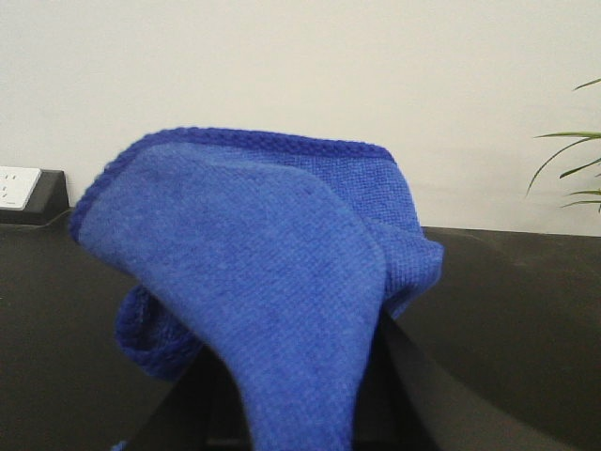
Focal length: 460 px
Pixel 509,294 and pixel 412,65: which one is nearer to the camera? pixel 509,294
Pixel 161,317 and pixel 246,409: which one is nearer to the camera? pixel 246,409
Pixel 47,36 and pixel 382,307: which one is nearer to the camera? pixel 382,307
